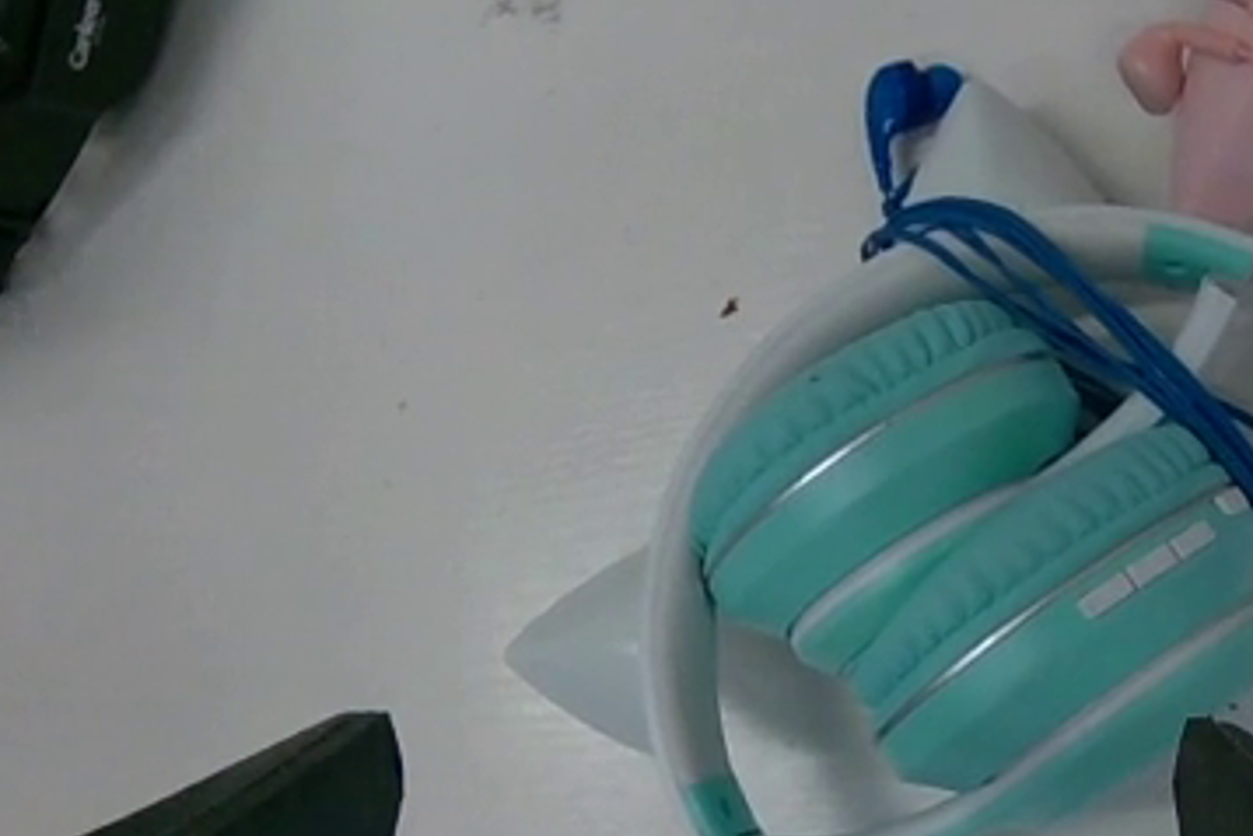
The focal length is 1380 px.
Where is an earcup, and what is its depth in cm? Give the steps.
Pixel: (1107, 585)
Opposite edges: (896, 769), (1249, 505)
Span in pixels = sqrt((1249 - 896)^2 + (769 - 505)^2) = 441 px
True span ≈ 8.4 cm
Distance = focal length * true span / span in pixels = 1380 * 8.4 / 441 = 26.3 cm
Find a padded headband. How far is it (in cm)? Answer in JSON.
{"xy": [1170, 253], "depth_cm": 27.4}
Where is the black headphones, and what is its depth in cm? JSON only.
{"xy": [12, 8], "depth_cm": 36.7}
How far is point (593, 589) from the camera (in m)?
0.31
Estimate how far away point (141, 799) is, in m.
0.41
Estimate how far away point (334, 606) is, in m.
0.39
